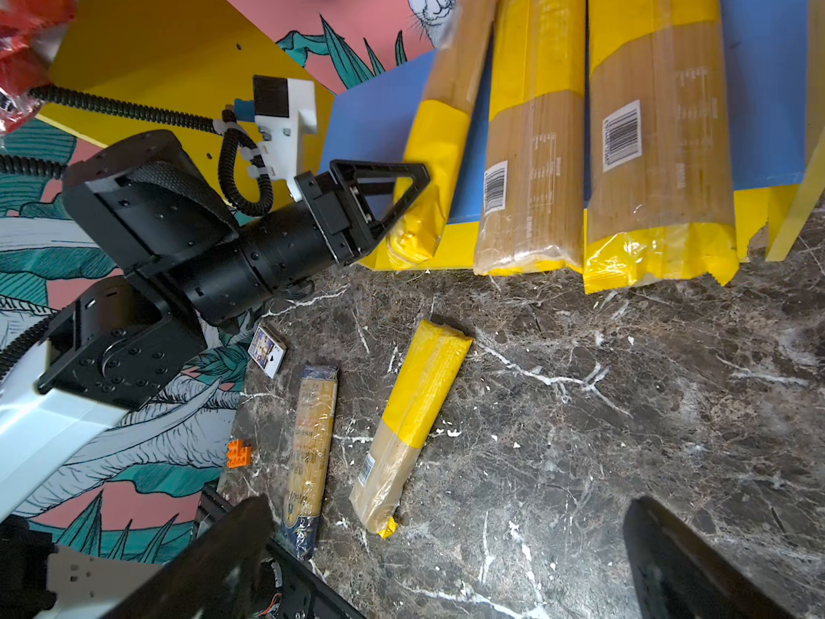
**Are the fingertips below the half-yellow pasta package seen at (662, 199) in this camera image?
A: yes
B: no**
A

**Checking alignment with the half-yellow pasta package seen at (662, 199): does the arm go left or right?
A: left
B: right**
B

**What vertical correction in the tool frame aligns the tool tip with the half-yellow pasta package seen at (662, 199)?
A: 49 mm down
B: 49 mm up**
B

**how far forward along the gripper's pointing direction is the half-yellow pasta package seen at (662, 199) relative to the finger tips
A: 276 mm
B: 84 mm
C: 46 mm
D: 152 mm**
D

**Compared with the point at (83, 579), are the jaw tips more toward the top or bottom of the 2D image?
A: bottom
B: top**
B

